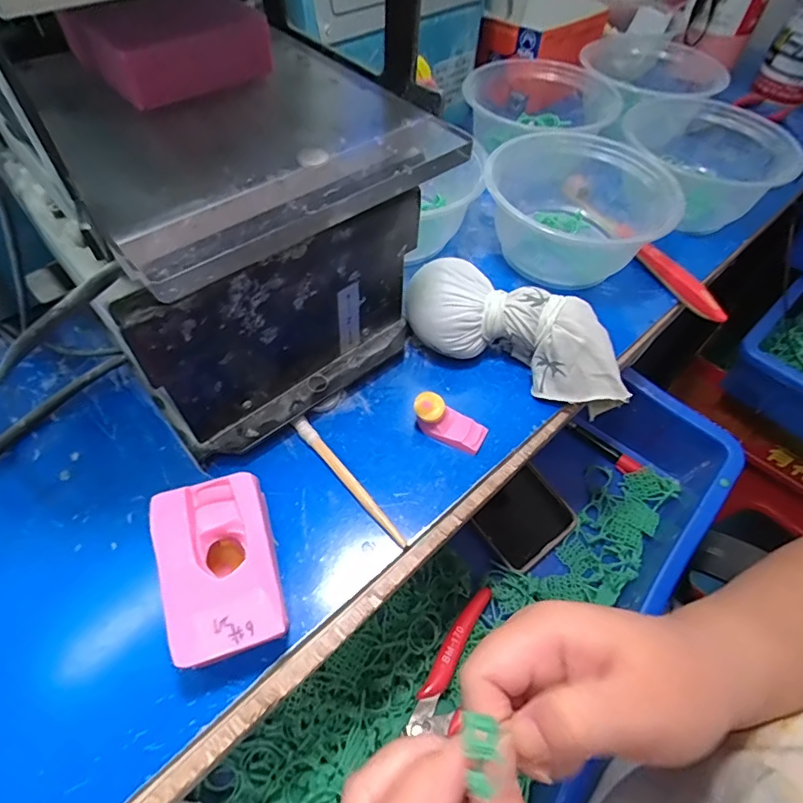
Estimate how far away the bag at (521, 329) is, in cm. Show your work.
Endpoints: (405, 307), (630, 394)
Real size ≈ 15.3 cm
Size in the image = √((630 − 405)² + (394 − 307)²) = 241 px
Focal length ≈ 490 px
Distance from the camera = focal length × real size ÷ size in the image = 490 × 15.3 ÷ 241 = 31.1 cm
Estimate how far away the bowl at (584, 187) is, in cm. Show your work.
Endpoints: (494, 206), (685, 206)
Real size ≈ 14.5 cm
Size in the image = 685 − 494 = 191 px
Distance from the camera = focal length × real size ÷ size in the image = 490 × 14.5 ÷ 191 = 37.2 cm
